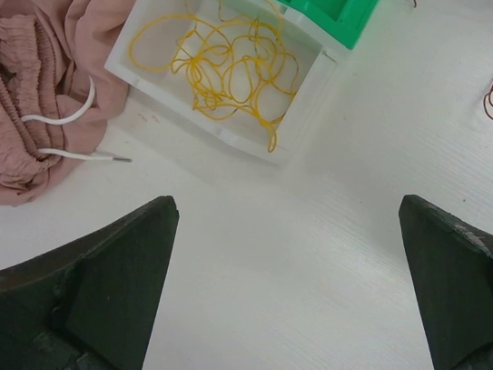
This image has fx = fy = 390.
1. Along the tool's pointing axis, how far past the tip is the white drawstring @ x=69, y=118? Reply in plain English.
Looking down the gripper's axis, the fingertips are behind the white drawstring @ x=69, y=118 by 19.1 cm.
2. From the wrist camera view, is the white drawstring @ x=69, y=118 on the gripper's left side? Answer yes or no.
Yes
